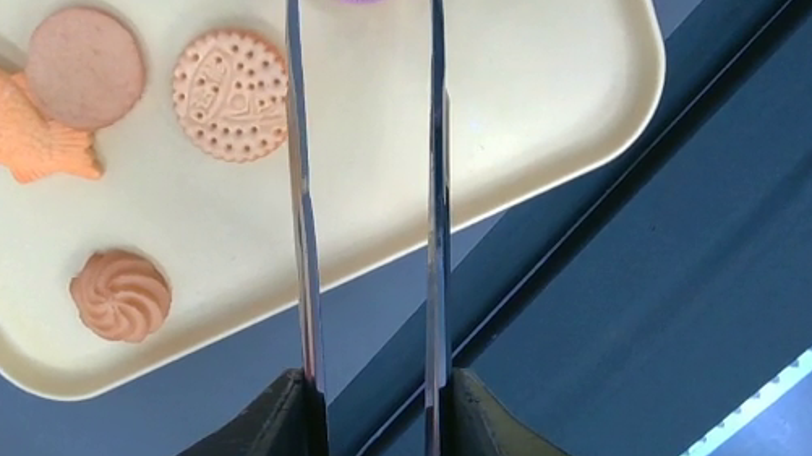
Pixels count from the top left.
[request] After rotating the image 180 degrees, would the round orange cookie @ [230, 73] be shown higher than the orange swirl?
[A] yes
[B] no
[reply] B
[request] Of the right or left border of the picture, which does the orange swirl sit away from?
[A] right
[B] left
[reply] A
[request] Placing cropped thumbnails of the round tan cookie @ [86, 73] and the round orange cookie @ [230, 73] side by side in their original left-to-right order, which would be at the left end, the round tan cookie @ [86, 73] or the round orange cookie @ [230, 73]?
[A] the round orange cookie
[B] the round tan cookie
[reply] B
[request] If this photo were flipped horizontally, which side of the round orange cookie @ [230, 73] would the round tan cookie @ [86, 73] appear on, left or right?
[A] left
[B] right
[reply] B
